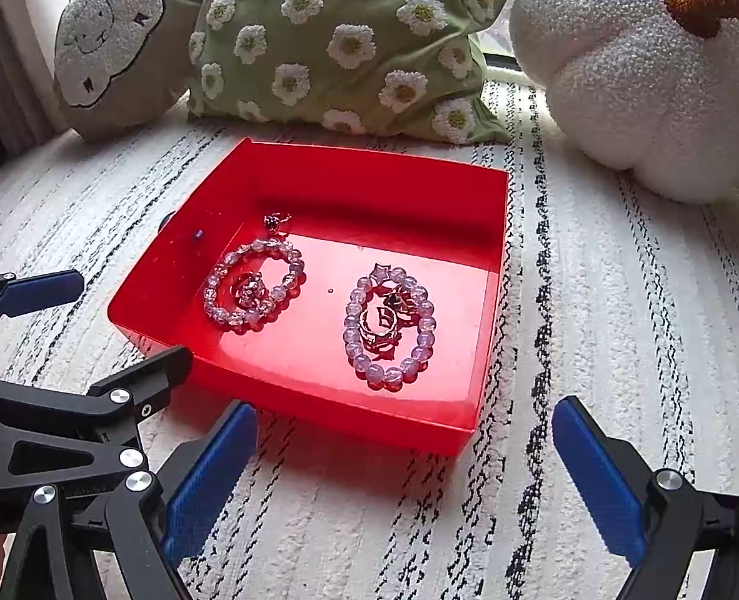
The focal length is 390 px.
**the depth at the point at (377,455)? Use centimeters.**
19.0 centimeters

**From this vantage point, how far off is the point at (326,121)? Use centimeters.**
35.7 centimeters

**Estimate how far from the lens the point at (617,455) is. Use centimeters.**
7.5 centimeters

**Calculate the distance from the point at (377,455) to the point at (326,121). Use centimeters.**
31.3 centimeters

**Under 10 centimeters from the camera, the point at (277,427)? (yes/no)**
no

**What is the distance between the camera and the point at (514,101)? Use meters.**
0.418 meters

